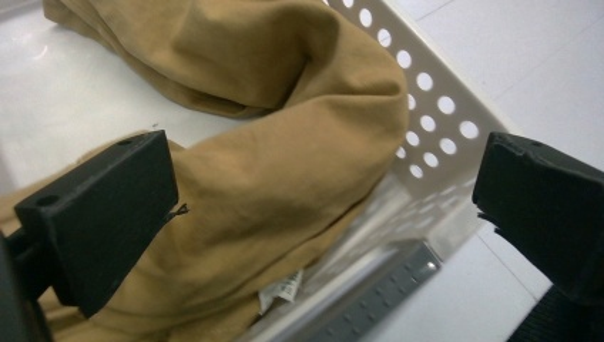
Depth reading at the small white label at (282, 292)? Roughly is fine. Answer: The depth is 14 cm.
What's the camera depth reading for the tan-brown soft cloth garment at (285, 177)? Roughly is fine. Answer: Depth: 12 cm.
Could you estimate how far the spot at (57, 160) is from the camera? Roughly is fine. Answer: 18 cm or so.
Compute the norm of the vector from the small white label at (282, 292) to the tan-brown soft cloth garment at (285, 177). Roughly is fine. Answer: The distance is about 6 cm.
